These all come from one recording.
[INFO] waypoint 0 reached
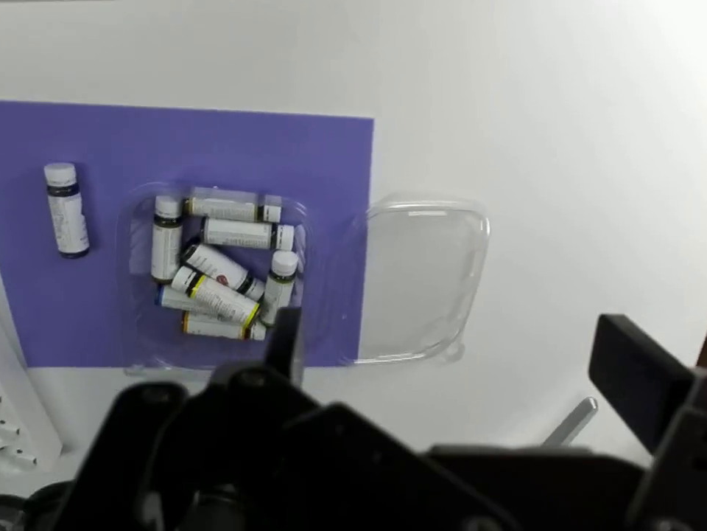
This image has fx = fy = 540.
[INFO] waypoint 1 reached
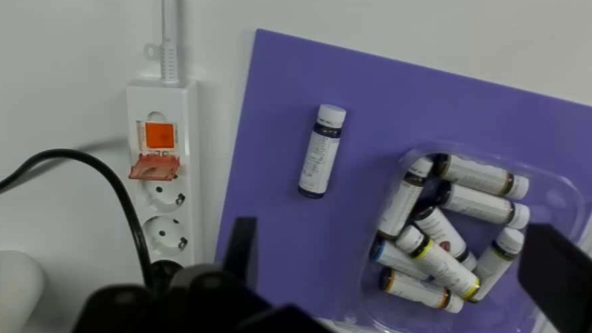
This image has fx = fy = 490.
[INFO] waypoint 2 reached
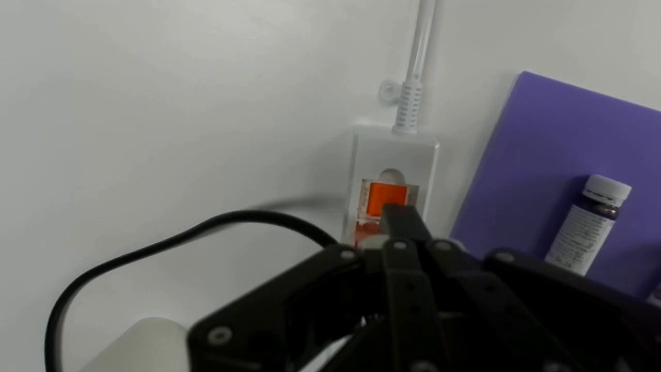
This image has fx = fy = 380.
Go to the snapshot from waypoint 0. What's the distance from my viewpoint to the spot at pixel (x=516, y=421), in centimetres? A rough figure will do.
65
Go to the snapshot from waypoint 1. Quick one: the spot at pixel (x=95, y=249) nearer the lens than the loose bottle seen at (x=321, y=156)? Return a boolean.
false
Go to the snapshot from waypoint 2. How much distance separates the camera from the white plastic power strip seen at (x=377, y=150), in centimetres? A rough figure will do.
22
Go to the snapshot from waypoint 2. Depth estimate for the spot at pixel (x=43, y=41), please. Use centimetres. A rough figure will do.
25
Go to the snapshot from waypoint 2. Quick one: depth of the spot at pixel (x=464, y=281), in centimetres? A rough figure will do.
10
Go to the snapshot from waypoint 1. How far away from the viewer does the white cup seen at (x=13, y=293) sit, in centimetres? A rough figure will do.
43
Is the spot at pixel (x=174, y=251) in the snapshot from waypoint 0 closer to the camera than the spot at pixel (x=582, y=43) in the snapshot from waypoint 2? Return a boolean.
false
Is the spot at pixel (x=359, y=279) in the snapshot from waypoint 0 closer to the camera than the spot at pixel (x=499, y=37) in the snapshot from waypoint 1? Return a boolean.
false
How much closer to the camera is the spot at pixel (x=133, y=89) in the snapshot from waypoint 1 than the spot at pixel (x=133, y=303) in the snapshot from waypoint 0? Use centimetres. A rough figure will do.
14
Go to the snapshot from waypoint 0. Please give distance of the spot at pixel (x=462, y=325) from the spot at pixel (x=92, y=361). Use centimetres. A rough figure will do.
38
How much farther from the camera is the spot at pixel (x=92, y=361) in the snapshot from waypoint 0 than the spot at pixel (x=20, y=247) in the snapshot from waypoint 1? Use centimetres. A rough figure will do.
7
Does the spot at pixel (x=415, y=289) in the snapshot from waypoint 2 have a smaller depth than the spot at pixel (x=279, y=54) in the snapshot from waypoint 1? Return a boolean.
true
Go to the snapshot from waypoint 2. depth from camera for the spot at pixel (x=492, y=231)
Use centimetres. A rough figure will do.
26
